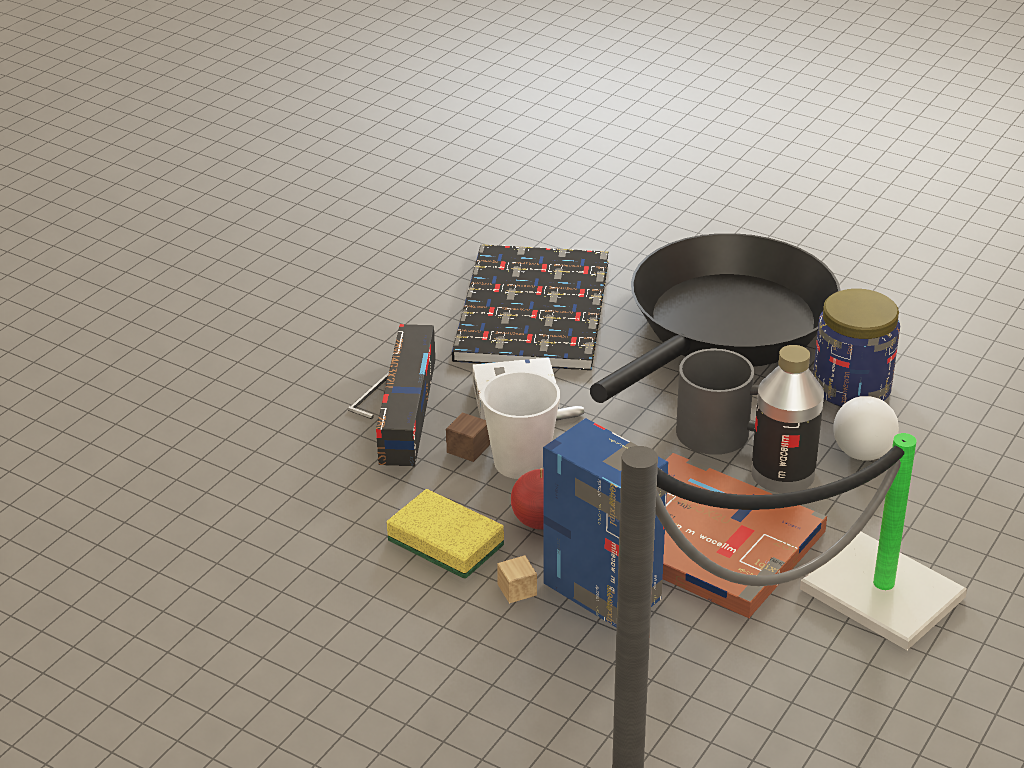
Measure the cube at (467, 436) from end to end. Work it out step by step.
Real size ≈ 5.0 cm
Opposite edges: (446, 429), (489, 444)
Size in the image = √((489 - 446)² + (444 - 429)²) = 46 px
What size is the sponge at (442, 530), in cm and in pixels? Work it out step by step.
Real size ≈ 10.3 cm
Opposite edges: (400, 510), (491, 555)
Size in the image = √((491 - 400)² + (555 - 510)²) = 102 px
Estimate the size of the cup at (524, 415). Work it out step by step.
Real size ≈ 10.3 cm
Opposite edges: (516, 371), (534, 469)
Size in the image = √((534 - 516)² + (469 - 371)²) = 100 px
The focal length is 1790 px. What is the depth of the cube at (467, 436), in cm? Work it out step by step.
Distance from the camera = focal length × real size / size in the image = 1790 × 5.0 / 46 = 194.6 cm
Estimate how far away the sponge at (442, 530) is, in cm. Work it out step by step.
Distance from the camera = focal length × real size / size in the image = 1790 × 10.3 / 102 = 180.8 cm
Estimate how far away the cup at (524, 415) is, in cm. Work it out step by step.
Distance from the camera = focal length × real size / size in the image = 1790 × 10.3 / 100 = 184.4 cm
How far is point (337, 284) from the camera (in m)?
2.155
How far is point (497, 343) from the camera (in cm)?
202.3
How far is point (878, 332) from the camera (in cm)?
188.1
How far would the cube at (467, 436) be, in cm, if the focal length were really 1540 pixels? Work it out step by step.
Distance from the camera = focal length × real size / size in the image = 1540 × 5.0 / 46 = 167.4 cm
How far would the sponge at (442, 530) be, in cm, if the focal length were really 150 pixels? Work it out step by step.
Distance from the camera = focal length × real size / size in the image = 150 × 10.3 / 102 = 15.1 cm
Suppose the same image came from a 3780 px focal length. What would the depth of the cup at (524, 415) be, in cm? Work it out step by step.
Distance from the camera = focal length × real size / size in the image = 3780 × 10.3 / 100 = 389.3 cm
